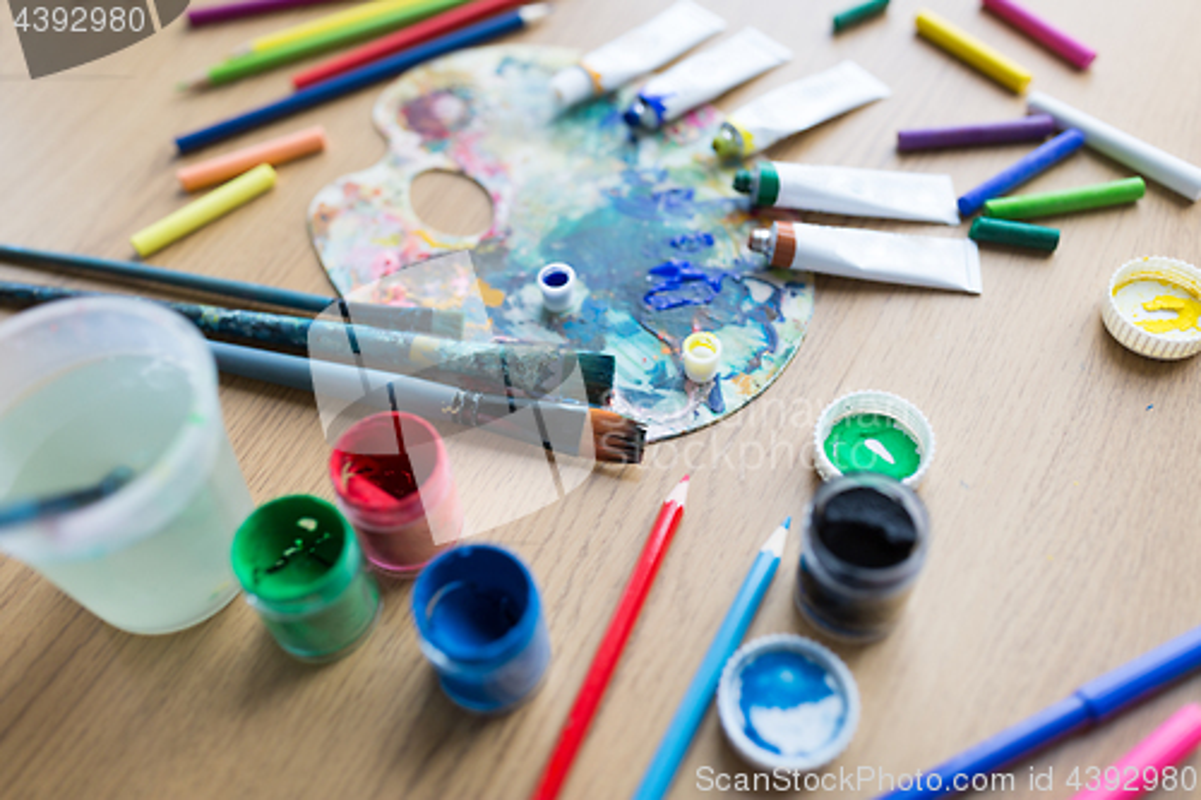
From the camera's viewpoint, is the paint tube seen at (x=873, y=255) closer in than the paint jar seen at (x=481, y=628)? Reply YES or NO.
NO.
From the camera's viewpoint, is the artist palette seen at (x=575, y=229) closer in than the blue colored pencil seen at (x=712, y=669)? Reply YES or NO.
NO.
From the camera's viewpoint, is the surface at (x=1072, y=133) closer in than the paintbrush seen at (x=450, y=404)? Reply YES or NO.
NO.
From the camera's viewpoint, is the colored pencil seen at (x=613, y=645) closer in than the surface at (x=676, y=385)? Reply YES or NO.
YES.
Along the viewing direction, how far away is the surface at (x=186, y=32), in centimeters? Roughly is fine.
Roughly 62cm.
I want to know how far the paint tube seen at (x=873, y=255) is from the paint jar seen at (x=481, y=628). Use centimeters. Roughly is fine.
Roughly 23cm.
